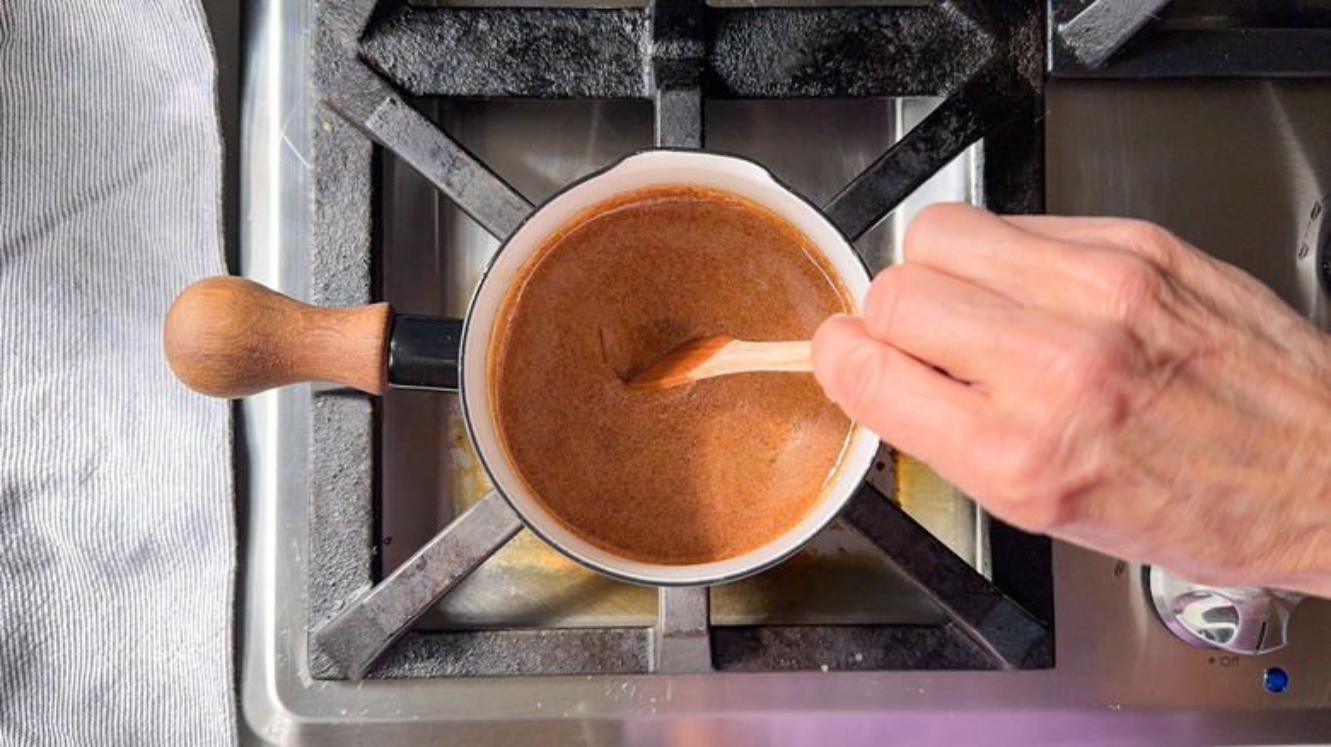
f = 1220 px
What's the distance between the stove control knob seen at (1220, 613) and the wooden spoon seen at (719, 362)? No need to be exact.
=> 20 centimeters
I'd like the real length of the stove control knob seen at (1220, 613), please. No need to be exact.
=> 5 centimeters
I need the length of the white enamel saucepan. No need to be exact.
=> 23 centimeters
